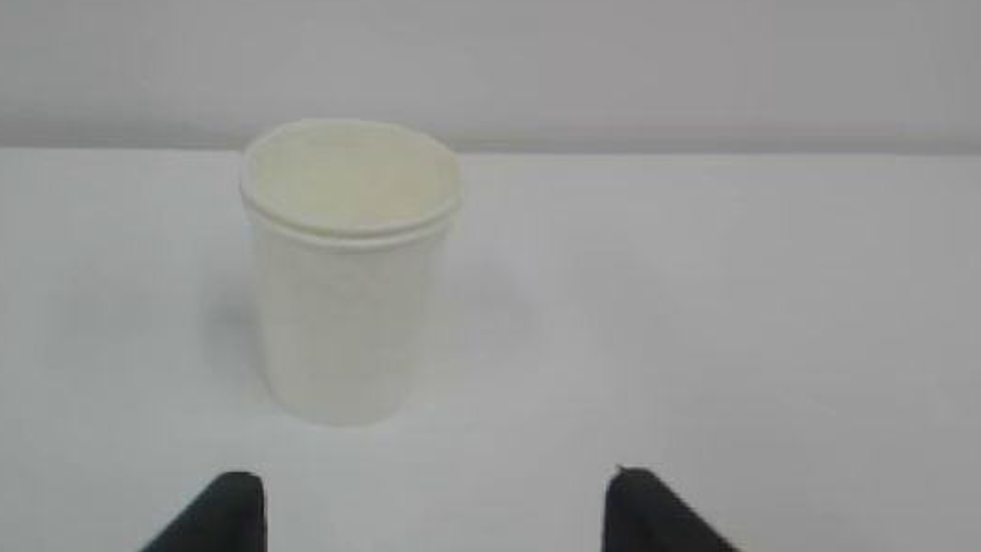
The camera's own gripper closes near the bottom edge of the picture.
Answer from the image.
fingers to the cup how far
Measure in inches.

7.7 inches

